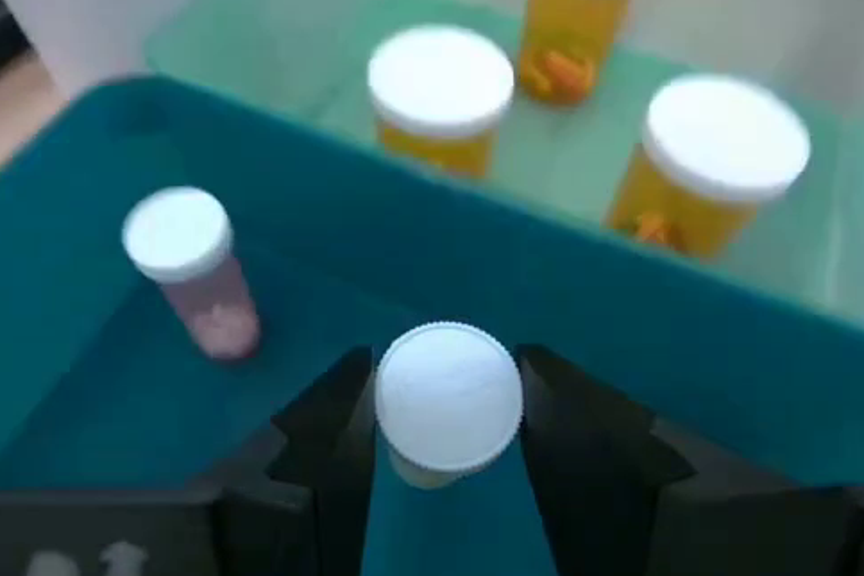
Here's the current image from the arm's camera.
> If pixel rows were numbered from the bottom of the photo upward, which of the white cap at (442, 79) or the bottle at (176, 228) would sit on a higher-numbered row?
the white cap
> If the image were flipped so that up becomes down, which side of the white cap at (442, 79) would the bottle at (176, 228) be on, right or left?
left
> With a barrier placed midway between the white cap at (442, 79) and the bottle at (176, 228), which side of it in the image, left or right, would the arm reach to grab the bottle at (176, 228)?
left
